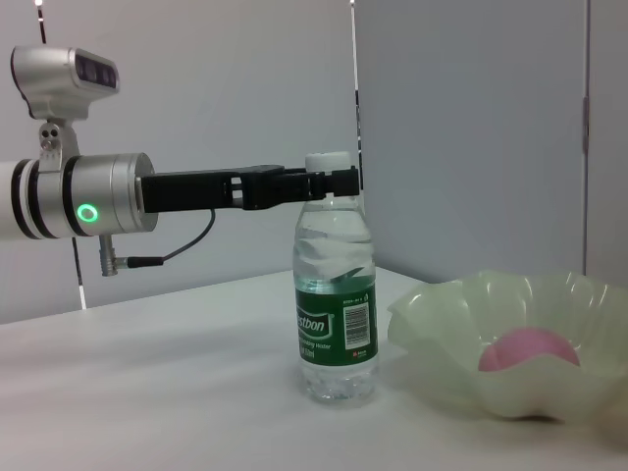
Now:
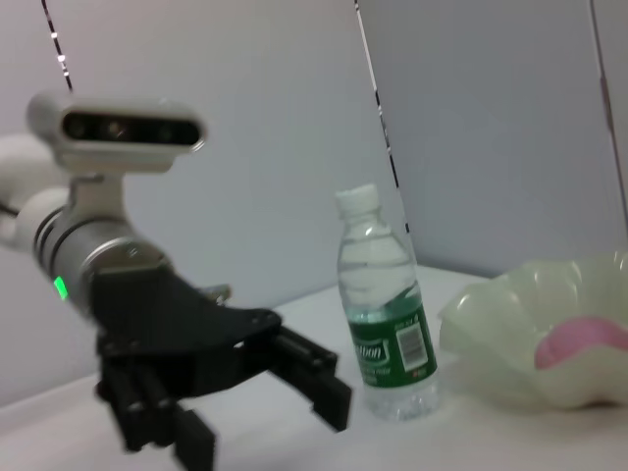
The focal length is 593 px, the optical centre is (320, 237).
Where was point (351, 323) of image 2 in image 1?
[299, 292]
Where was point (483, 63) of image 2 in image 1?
[470, 71]
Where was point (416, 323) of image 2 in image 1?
[365, 302]
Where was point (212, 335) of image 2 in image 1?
moved
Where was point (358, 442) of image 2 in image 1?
[284, 417]
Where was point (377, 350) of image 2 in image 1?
[320, 324]
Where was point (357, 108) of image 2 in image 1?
[337, 101]
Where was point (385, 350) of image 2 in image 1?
[328, 325]
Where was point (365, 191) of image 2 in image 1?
[339, 155]
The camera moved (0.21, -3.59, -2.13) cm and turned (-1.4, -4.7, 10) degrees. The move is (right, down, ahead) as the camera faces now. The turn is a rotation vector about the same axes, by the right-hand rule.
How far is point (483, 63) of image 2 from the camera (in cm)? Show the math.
Same point in image 1: (470, 71)
Lens distortion: small
With the camera's turn undone = (470, 71) rotated by (1.4, 4.7, -10) degrees = (490, 23)
Disparity in y = 23 - 63 = -40 px
Pixels from centre = 23 - 237 = -214 px
Depth = (focal length * move down - pixels from centre * move ahead) / disparity = (593 * (-3.59) - (-214) * (-2.13)) / (-40) = (-2128.87 - 455.82) / (-40) = -2584.69 / (-40) = 64.6 cm
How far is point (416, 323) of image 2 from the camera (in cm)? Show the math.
Same point in image 1: (365, 302)
Lens distortion: small
With the camera's turn undone = (365, 302) rotated by (1.4, 4.7, -10) degrees = (423, 275)
Disparity in y = 275 - 323 = -48 px
Pixels from centre = 275 - 237 = 38 px
Depth = (focal length * move down - pixels from centre * move ahead) / disparity = (593 * (-3.59) - 38 * (-2.13)) / (-48) = (-2128.87 - (-80.94)) / (-48) = -2047.93 / (-48) = 42.7 cm
